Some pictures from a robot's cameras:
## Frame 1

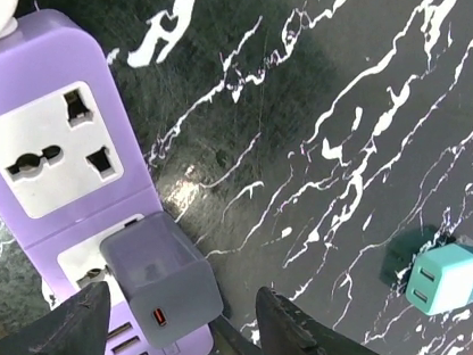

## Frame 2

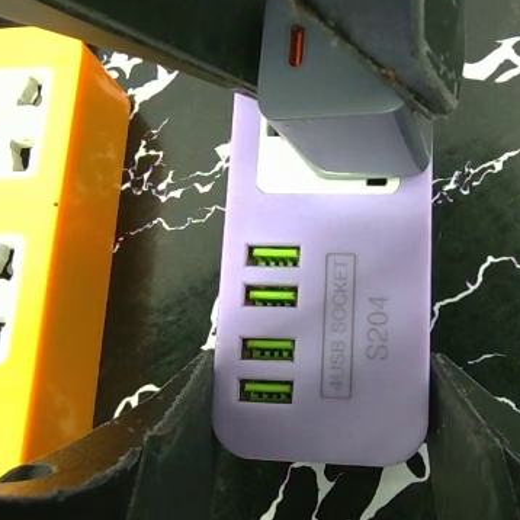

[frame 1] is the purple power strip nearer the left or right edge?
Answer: left
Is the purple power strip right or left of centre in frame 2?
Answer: right
